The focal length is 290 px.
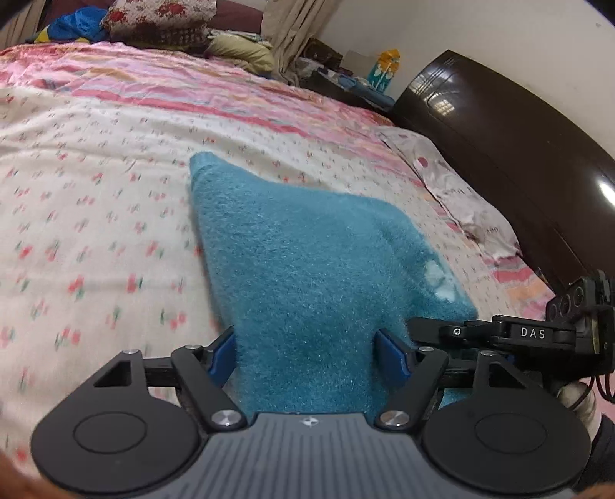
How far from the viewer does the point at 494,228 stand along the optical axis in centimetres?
76.9

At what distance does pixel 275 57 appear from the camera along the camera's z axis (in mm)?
1548

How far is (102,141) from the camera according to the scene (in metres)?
0.266

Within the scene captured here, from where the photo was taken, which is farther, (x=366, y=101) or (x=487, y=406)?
(x=366, y=101)

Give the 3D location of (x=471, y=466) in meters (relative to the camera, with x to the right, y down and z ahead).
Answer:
(0.032, 0.040, 0.040)

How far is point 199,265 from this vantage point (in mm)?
226

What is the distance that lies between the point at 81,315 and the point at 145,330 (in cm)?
4.8

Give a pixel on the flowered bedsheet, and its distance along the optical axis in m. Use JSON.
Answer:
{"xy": [96, 200], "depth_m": 0.213}

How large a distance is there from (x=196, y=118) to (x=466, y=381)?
20.14 inches

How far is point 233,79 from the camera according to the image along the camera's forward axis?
0.677 m

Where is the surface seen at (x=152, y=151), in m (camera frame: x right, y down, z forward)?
(-0.201, -0.148, 0.303)

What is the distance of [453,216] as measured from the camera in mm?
759

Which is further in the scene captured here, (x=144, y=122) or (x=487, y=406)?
(x=144, y=122)

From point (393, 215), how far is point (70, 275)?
282 mm

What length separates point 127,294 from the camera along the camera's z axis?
0.569 feet

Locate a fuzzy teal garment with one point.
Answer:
[307,253]

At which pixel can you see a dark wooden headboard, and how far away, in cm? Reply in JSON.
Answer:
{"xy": [499, 127], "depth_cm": 94.0}

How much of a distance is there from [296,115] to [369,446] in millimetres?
753

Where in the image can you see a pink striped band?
[230, 88]

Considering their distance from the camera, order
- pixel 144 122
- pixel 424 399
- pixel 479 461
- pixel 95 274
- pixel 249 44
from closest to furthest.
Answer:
pixel 479 461, pixel 424 399, pixel 95 274, pixel 144 122, pixel 249 44

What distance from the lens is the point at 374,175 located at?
0.639 metres
